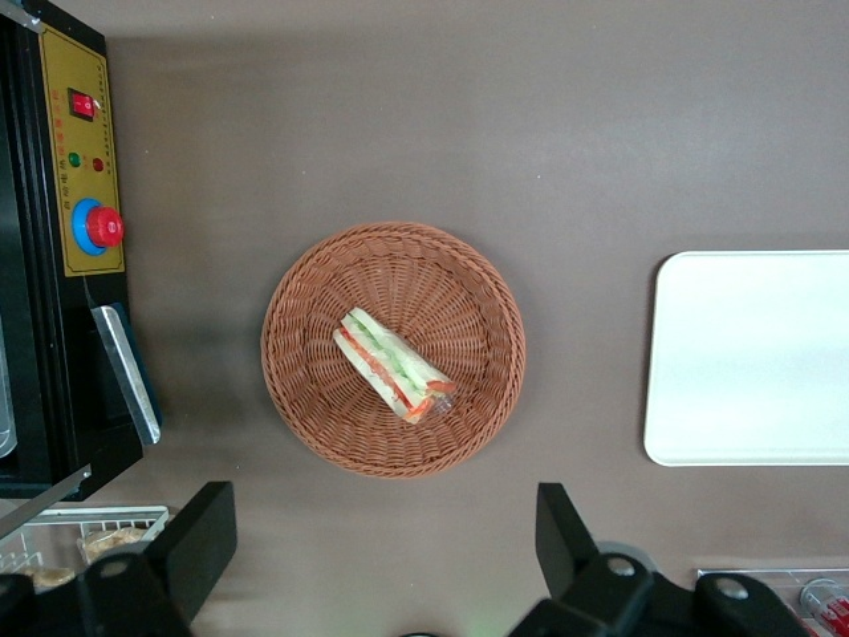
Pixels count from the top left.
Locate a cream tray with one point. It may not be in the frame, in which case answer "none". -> (751, 358)
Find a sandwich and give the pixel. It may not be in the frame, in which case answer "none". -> (391, 364)
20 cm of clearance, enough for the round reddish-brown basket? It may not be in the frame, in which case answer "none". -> No
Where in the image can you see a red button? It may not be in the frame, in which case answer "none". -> (97, 166)
